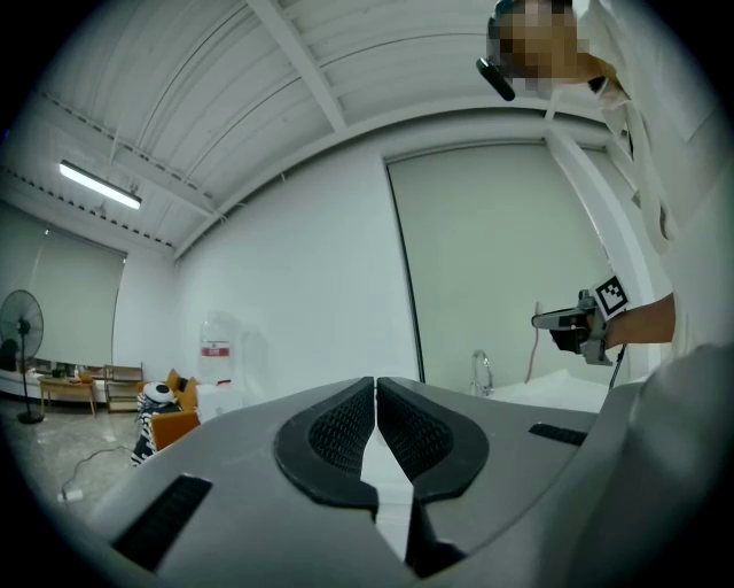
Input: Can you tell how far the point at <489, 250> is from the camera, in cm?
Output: Its depth is about 88 centimeters.
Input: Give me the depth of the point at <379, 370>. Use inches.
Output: Around 32 inches.
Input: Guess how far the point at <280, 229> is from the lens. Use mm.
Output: About 1296 millimeters from the camera.
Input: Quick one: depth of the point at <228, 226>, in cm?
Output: I'd say 170 centimeters.
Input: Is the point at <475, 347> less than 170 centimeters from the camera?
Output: yes
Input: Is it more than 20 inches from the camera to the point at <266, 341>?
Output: yes
